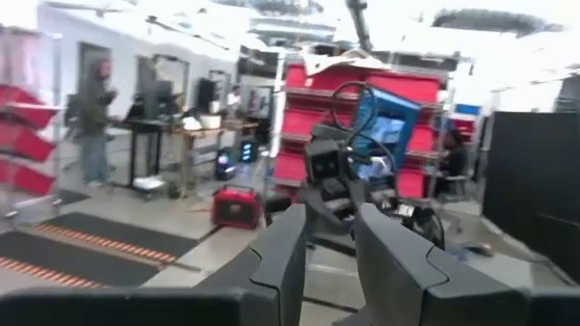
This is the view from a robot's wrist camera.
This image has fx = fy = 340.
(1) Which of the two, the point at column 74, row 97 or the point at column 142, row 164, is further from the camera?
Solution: The point at column 142, row 164
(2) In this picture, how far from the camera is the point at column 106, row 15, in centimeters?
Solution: Roughly 408 cm
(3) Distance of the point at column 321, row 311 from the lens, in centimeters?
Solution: Roughly 225 cm
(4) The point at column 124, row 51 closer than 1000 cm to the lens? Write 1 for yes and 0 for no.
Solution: 1
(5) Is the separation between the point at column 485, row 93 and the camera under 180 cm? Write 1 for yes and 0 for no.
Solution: 0
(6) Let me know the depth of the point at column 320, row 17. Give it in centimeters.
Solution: Roughly 419 cm
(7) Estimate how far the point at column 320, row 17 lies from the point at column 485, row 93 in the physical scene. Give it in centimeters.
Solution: Roughly 230 cm
